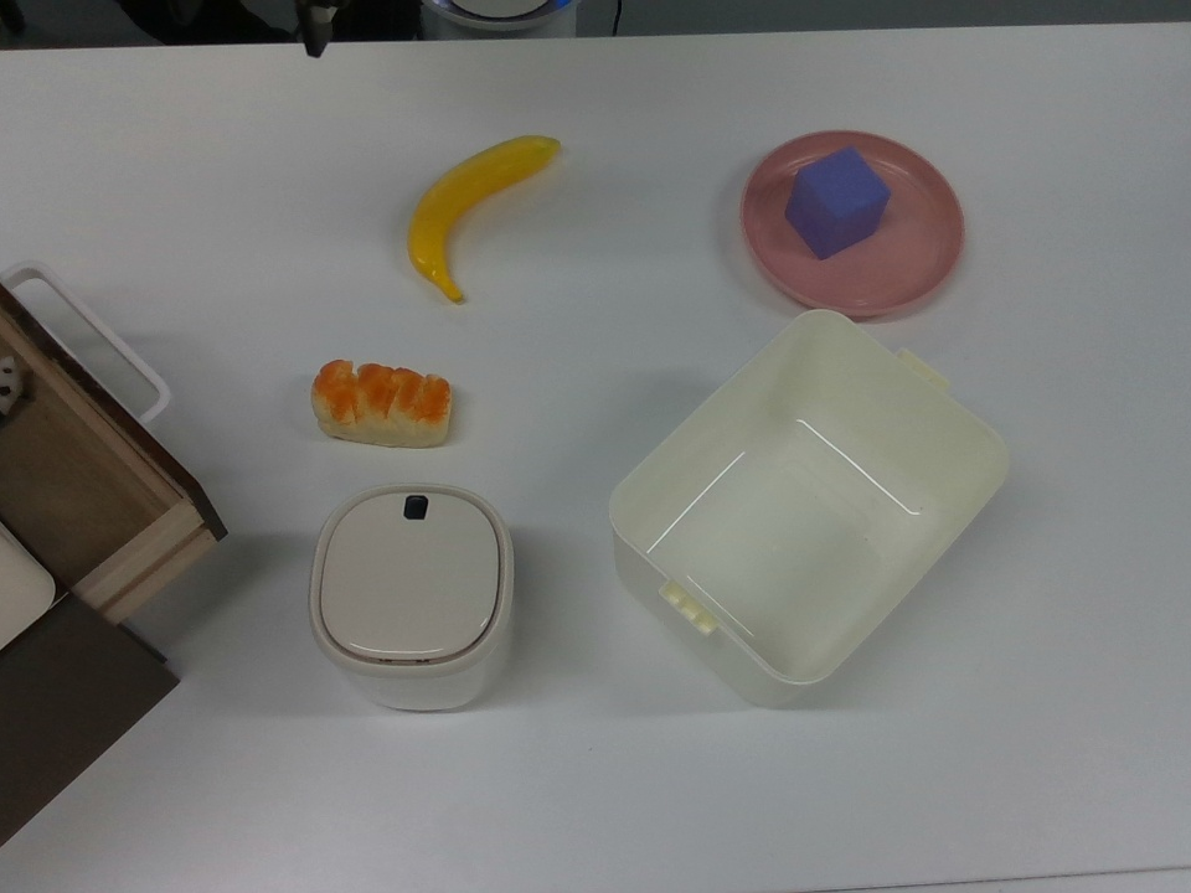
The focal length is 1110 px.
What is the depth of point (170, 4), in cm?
62.6
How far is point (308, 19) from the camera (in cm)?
60.5
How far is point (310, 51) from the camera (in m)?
0.625
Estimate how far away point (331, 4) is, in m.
0.584
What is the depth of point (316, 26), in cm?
61.2
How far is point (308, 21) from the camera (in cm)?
60.6
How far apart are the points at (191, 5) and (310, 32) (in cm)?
8.5
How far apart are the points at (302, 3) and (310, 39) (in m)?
0.028
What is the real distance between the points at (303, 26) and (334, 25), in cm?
2.1
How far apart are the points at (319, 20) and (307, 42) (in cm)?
1.8
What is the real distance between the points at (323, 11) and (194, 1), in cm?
9.5
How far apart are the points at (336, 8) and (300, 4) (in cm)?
2.1
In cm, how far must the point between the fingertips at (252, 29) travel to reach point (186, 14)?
3.9
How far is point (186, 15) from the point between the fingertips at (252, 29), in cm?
3.9
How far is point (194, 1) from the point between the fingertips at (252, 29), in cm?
3.9
